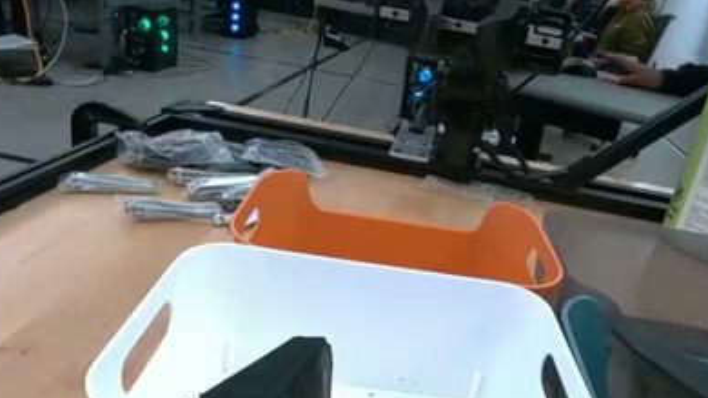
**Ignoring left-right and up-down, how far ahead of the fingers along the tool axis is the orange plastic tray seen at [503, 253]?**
Approx. 32.8cm.

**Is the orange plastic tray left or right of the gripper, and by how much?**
Right 5.8cm.

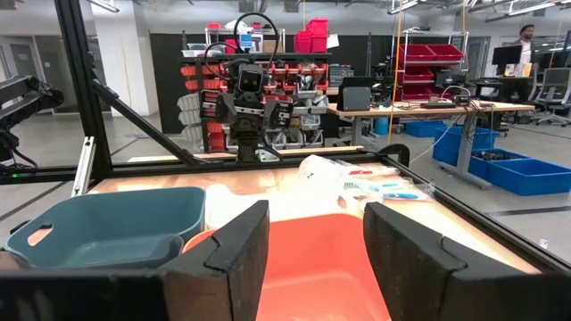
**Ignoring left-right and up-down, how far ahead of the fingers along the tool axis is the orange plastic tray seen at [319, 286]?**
Approx. 19.0cm.

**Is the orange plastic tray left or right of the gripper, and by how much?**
Right 3.2cm.

